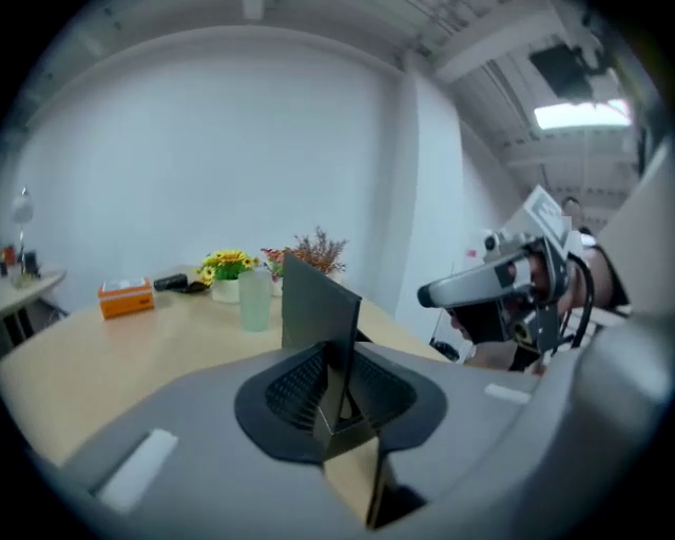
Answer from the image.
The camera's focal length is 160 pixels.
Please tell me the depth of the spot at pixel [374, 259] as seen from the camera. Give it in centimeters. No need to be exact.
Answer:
around 115 centimeters
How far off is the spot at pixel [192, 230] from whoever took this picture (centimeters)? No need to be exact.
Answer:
around 70 centimeters
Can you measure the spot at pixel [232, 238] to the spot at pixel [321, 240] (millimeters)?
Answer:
around 561 millimeters
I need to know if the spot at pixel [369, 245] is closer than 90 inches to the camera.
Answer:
yes
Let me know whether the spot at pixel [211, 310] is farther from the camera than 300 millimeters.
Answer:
yes
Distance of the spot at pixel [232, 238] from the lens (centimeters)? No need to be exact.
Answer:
around 80 centimeters
